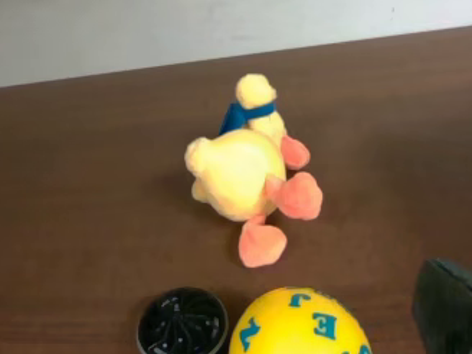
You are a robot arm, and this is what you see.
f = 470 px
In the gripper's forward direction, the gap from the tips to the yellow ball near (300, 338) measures 7.3 centimeters.
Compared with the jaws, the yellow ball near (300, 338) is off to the right.
